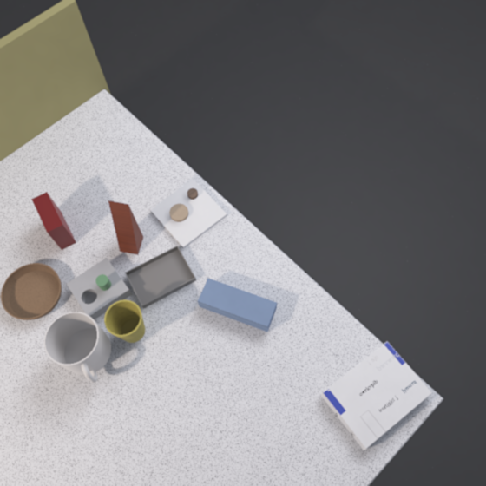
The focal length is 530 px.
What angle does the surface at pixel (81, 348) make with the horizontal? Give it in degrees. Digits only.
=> 0
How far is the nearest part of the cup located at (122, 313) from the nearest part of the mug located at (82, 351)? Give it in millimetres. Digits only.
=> 12
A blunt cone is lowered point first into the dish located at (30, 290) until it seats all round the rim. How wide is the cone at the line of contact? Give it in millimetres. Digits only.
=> 114
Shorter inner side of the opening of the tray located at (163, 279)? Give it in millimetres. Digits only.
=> 80
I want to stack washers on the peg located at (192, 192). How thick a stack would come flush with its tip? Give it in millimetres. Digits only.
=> 9
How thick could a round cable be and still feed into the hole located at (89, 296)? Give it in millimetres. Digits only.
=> 31
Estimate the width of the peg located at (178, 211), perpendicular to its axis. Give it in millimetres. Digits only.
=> 40
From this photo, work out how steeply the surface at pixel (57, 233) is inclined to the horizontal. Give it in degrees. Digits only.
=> 90
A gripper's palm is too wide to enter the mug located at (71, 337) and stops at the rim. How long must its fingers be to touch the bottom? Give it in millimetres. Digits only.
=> 94
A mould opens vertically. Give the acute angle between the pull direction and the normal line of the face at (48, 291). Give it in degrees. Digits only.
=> 0
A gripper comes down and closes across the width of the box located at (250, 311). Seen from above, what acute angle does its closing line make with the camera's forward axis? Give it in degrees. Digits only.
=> 21
